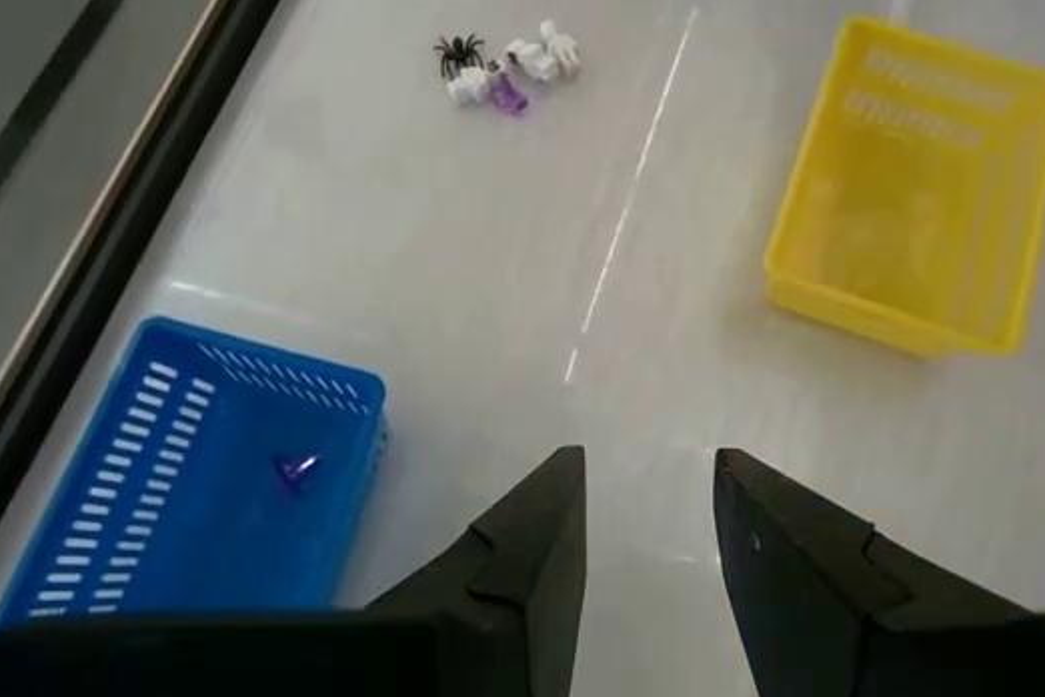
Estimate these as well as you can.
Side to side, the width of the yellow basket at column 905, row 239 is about 4.9 in.
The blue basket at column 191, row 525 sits 12.0 in from the camera.
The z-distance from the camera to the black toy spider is 14.9 in.
